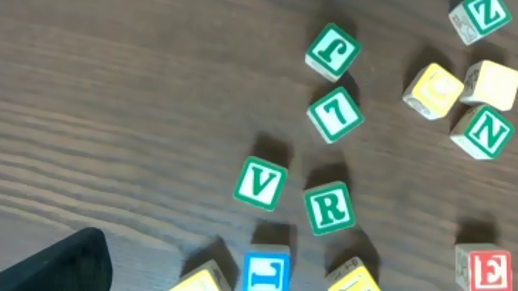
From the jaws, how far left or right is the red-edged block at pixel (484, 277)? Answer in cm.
Right by 11.1 cm.

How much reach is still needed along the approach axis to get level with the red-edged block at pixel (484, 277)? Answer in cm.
About 16.0 cm.

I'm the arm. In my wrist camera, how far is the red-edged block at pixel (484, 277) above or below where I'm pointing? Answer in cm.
Down by 18.4 cm.

